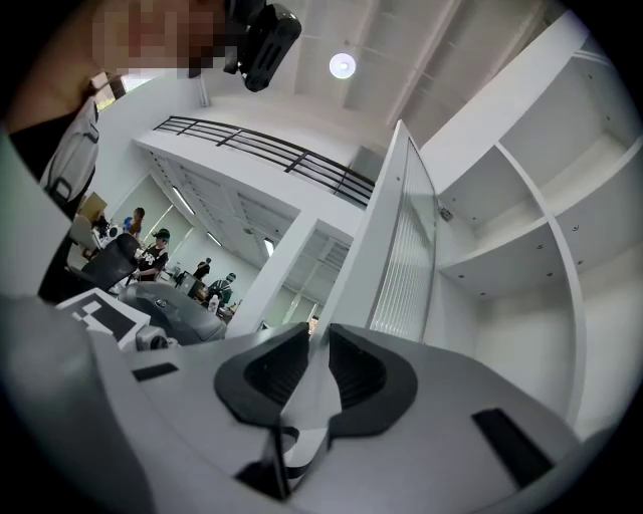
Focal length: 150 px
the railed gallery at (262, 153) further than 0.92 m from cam yes
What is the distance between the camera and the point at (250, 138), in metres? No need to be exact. 2.3
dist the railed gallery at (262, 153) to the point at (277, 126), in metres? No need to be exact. 1.1
